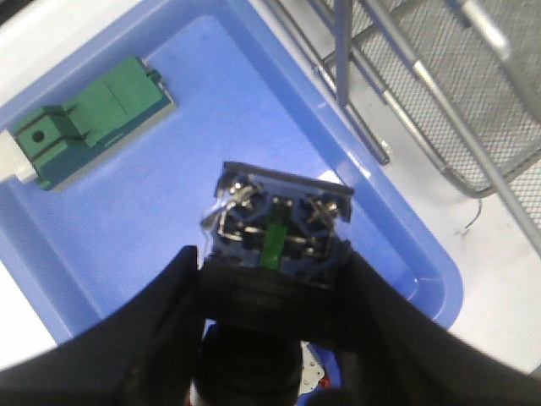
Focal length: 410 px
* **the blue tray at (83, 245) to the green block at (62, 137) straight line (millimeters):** 92
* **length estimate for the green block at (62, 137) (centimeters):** 11.0
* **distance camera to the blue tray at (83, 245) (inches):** 13.2
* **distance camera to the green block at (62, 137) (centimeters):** 29.4
